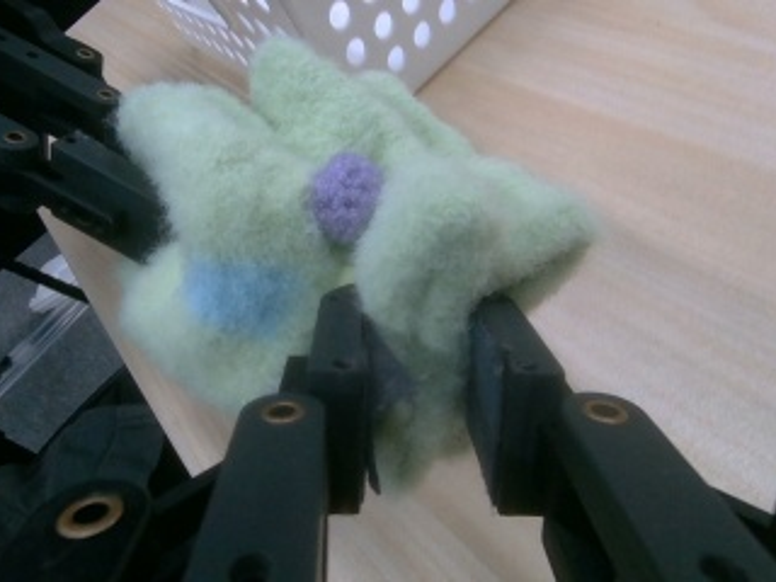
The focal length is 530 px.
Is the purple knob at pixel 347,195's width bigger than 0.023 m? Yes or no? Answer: no
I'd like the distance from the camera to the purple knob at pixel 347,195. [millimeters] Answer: 93
